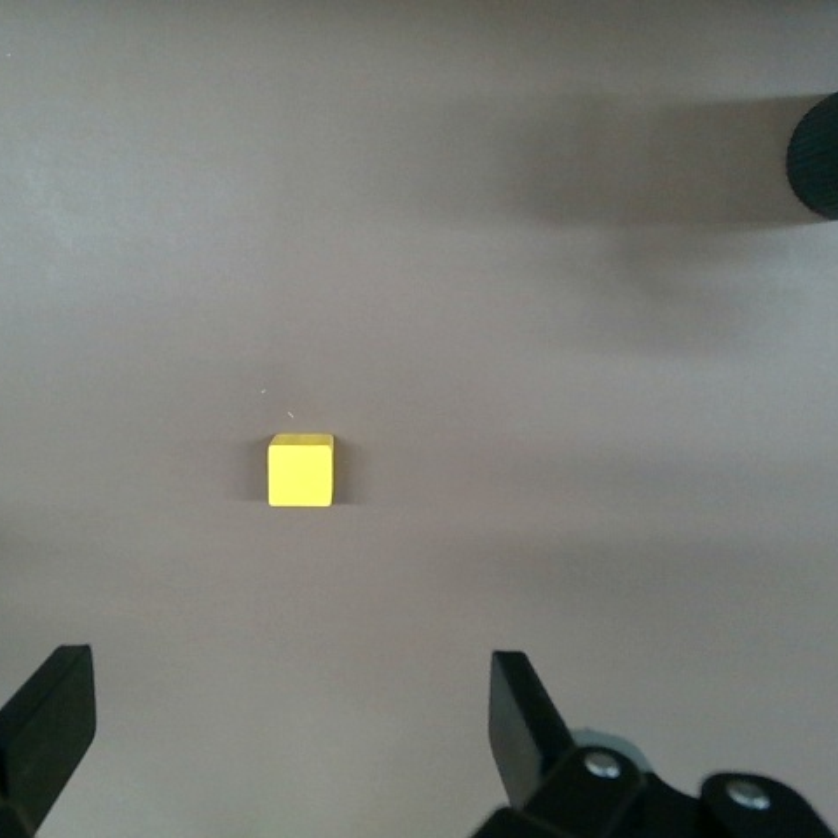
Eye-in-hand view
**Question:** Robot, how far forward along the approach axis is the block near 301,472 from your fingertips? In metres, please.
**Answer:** The block near 301,472 is 0.365 metres ahead.

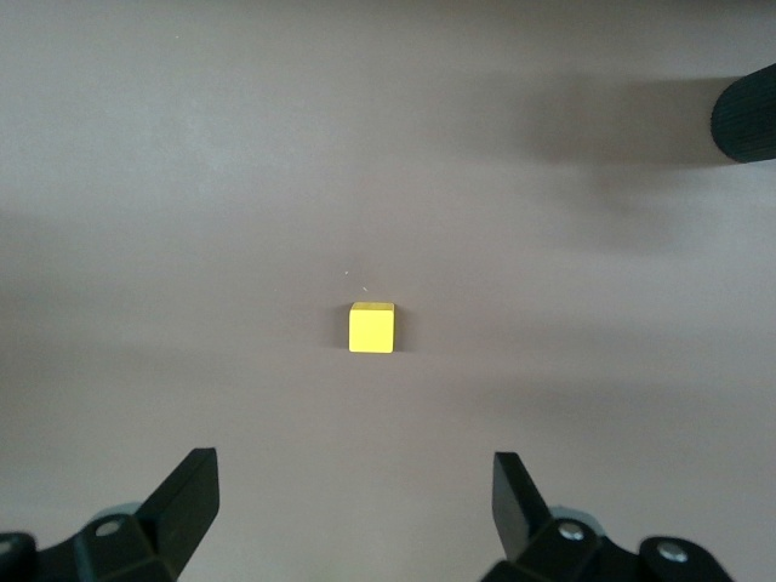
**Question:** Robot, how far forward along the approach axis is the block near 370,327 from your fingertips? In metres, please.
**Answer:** The block near 370,327 is 0.368 metres ahead.

